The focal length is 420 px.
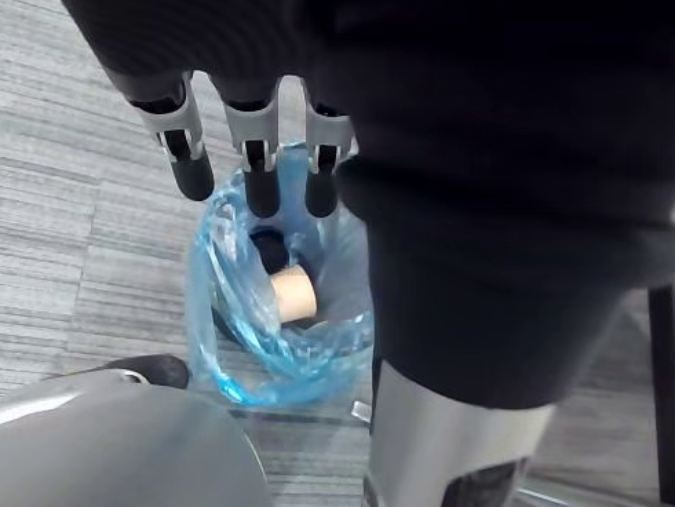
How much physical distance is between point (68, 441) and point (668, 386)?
1076 mm

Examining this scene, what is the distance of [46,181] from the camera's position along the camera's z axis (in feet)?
1.77

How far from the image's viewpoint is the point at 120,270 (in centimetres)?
54.6

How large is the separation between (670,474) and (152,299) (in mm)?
1008

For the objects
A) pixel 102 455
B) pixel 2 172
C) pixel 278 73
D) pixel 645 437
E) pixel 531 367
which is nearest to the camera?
pixel 531 367

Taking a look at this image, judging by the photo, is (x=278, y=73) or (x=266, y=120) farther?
(x=266, y=120)

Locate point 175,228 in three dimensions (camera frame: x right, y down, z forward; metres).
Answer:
(-0.226, -0.035, 0.584)

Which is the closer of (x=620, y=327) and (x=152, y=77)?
(x=152, y=77)

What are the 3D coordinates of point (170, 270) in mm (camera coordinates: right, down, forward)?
(-229, 24, 569)

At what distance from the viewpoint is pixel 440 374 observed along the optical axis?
68mm

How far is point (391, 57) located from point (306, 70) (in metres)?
0.03

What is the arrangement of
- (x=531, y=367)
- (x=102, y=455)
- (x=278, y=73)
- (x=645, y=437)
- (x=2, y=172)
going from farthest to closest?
1. (x=645, y=437)
2. (x=2, y=172)
3. (x=102, y=455)
4. (x=278, y=73)
5. (x=531, y=367)

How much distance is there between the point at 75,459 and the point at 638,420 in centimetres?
98.9

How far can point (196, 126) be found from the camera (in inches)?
5.77

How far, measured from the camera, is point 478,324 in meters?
0.06

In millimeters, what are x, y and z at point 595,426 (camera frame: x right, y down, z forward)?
(482, 323, 766)

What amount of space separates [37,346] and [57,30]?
43.0cm

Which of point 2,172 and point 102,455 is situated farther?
point 2,172

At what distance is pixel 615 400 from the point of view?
0.80 meters

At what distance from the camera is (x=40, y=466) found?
12.9cm

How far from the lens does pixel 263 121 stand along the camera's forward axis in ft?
0.50

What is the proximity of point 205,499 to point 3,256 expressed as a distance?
1.650ft

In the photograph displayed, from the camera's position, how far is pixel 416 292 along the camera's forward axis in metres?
0.06
